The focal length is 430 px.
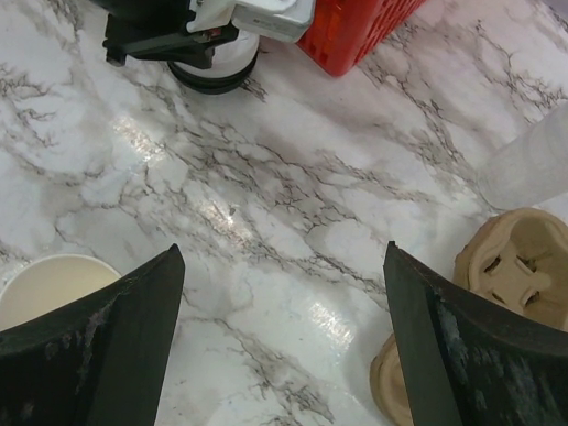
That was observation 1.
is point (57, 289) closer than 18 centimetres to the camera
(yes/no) No
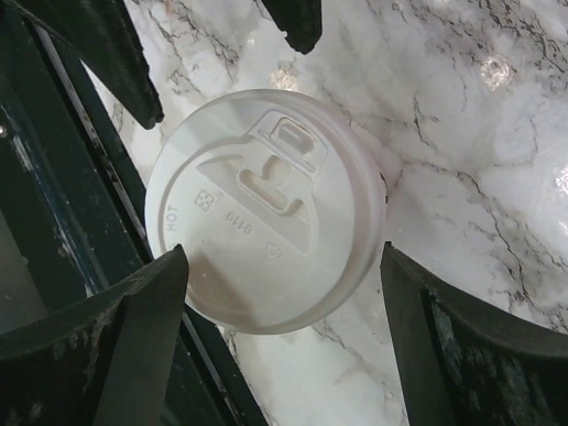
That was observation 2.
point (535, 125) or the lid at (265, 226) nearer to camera The lid at (265, 226)
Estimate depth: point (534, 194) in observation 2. Roughly 21.5 centimetres
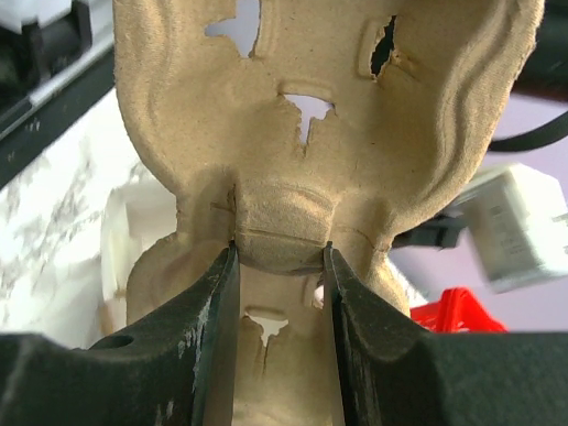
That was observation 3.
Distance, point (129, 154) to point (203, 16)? Roughly 43.7 centimetres
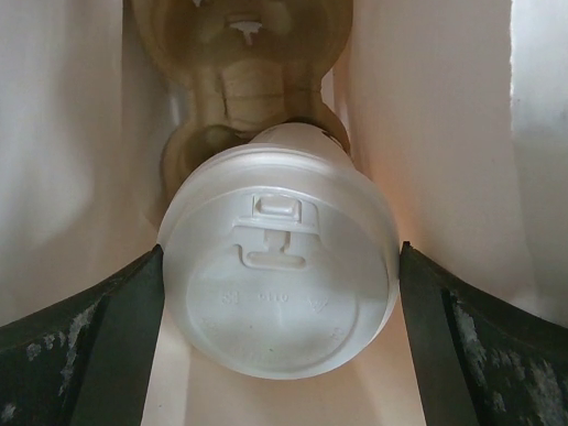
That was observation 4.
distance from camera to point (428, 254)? Roughly 13.7 centimetres
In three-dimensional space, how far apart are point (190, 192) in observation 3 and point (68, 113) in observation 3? Roughly 42.3 centimetres
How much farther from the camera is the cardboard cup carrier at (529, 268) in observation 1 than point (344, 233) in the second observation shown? 24.5 centimetres
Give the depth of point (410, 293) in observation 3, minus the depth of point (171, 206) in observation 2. 72.0 centimetres
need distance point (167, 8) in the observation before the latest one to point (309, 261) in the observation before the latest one Roughly 8.5 centimetres
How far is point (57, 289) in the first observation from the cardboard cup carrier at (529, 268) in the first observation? Roughly 38.5 centimetres
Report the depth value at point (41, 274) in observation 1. Roughly 29.3 centimetres
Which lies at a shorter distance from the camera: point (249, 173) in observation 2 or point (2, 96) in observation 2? Point (249, 173) in observation 2
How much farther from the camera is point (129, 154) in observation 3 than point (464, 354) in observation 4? 43.4 centimetres
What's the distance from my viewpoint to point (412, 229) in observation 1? Roughly 41.8 centimetres
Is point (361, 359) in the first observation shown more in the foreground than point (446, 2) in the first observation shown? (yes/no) Yes
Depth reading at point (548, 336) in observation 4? Roughly 7.3 centimetres
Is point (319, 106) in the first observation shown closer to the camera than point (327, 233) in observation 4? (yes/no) No
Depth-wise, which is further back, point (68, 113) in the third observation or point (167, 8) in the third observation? Point (68, 113) in the third observation
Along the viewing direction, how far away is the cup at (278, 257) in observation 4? Roughly 14.0 centimetres
